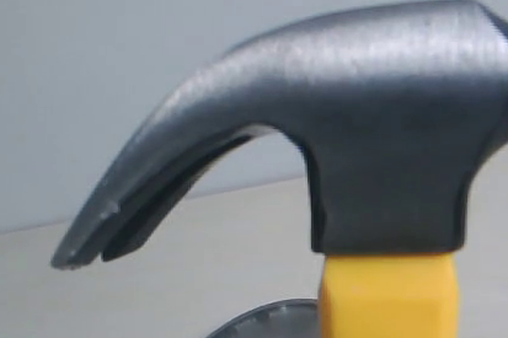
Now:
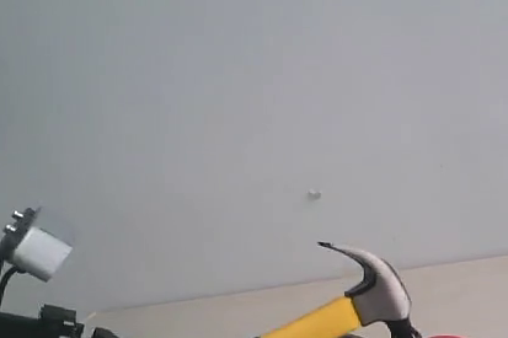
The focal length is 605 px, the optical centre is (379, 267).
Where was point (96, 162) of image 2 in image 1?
out of view
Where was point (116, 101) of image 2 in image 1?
out of view
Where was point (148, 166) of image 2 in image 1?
out of view
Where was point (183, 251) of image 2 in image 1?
[73, 165]
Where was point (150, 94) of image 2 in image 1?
out of view
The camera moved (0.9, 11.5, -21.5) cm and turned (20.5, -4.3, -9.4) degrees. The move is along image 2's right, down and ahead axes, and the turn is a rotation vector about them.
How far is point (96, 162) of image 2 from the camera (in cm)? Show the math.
Same point in image 1: out of view, so can't triangulate
Depth by eye ≈ 92.2 cm
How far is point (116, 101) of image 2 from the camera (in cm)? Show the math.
Same point in image 1: out of view, so can't triangulate
Depth by eye ≈ 84.8 cm
